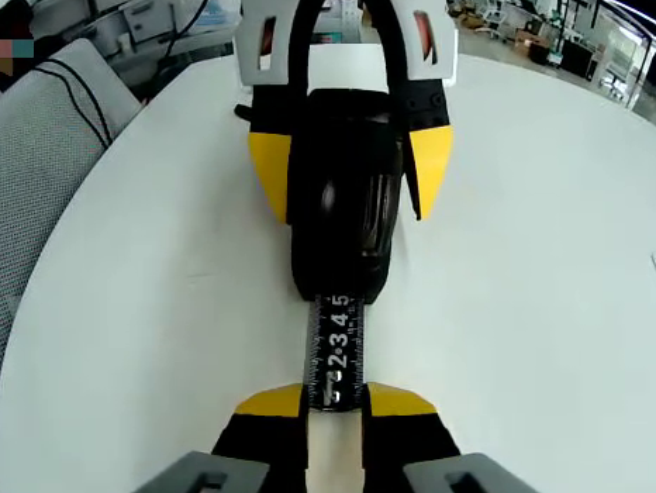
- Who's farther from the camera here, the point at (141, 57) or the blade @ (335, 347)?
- the point at (141, 57)
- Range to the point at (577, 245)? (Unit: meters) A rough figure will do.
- 0.17 m
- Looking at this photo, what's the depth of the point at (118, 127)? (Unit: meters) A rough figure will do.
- 0.31 m
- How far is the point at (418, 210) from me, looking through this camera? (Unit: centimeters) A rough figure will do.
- 14 cm
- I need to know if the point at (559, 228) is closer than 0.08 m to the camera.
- nope
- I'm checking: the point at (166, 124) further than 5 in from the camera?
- yep
